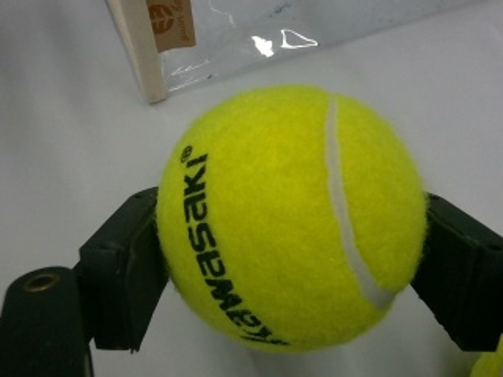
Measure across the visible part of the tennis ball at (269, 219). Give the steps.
True size: about 5.4 cm
Edges: (157, 219), (425, 219)
Size in the image = 425 - 157 = 268 px
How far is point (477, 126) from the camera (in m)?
0.176
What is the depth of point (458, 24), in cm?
20.0
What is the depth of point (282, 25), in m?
0.196
